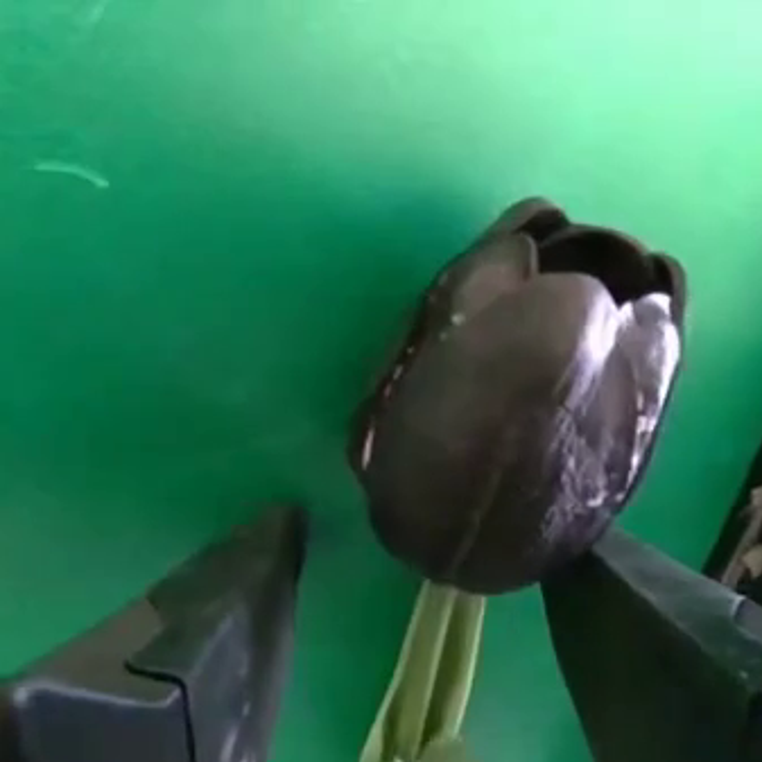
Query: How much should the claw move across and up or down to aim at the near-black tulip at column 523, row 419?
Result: right 0.6 cm, up 3.1 cm
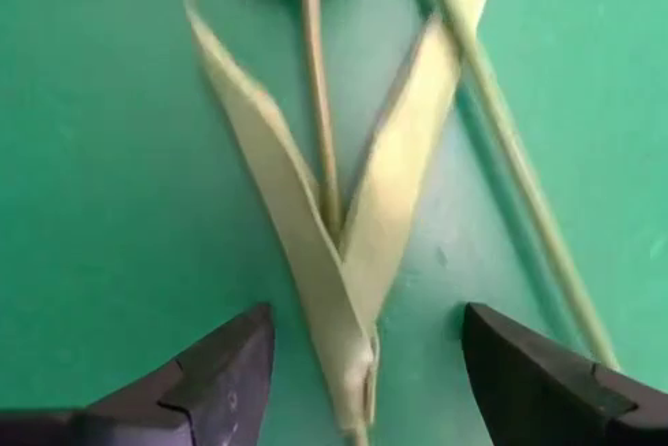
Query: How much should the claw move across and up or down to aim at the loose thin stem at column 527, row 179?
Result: right 4.0 cm, up 3.3 cm
